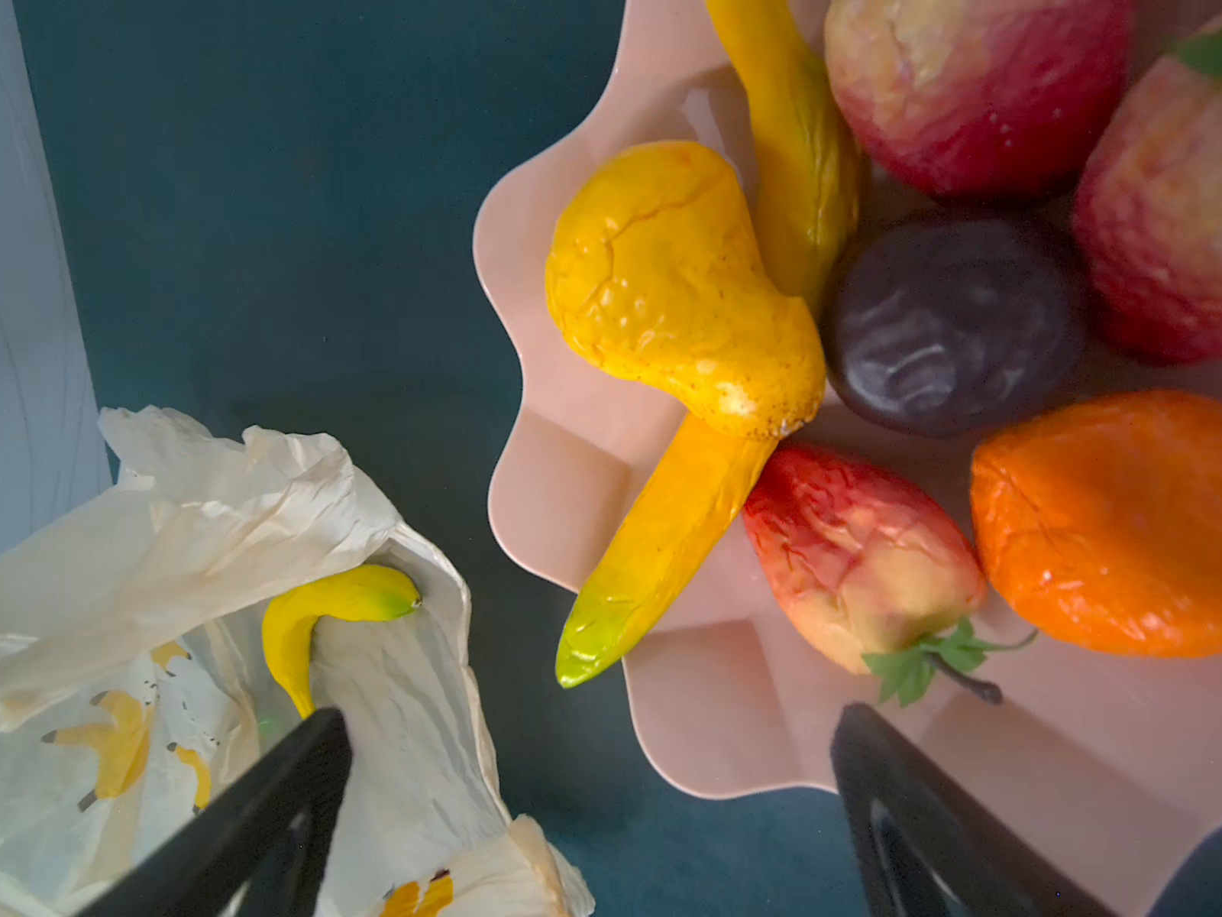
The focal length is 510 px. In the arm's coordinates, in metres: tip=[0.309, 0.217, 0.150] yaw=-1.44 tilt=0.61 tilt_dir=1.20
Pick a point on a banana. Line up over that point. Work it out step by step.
Banana: pixel (657, 557)
Where the gripper would land: (725, 560)
Error right in the picture ≈ -0.014 m
Error up in the picture ≈ 0.008 m
Picture right, in the arm's axes = (cos(yaw), sin(yaw)) = (cos(-1.44), sin(-1.44)) = (0.130, -0.991)
Picture up, in the arm's axes = (-sin(yaw), cos(yaw)) = (0.991, 0.130)
Move = error right × picture right + error up × picture up = -0.014 × (0.130, -0.991) + 0.008 × (0.991, 0.130) = (0.006, 0.015) m
Goal = tip + move = (0.309, 0.217) + (0.006, 0.015) = (0.315, 0.232) m
Distance to move = √(0.006² + 0.015²) = 0.016 m
Lined up before the move (within 0.02 m)? 0.016 < 0.02, so yes
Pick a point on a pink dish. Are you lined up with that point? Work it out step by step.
Pink dish: pixel (547, 491)
Where the gripper would land: (725, 560)
Error right in the picture ≈ -0.063 m
Error up in the picture ≈ 0.018 m
Picture right, in the arm's axes = (cos(yaw), sin(yaw)) = (cos(-1.44), sin(-1.44)) = (0.130, -0.991)
Picture up, in the arm's axes = (-sin(yaw), cos(yaw)) = (0.991, 0.130)
Move = error right × picture right + error up × picture up = -0.063 × (0.130, -0.991) + 0.018 × (0.991, 0.130) = (0.010, 0.065) m
Goal = tip + move = (0.309, 0.217) + (0.010, 0.065) = (0.319, 0.282) m
Distance to move = √(0.010² + 0.065²) = 0.066 m
Lined up (within 0.02 m)? 0.066 ≥ 0.02, so no
